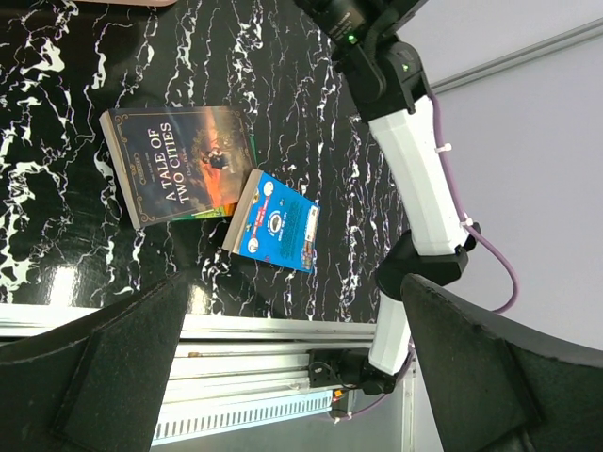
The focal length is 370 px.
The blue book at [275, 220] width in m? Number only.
0.130

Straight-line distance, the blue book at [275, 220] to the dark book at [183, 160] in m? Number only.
0.176

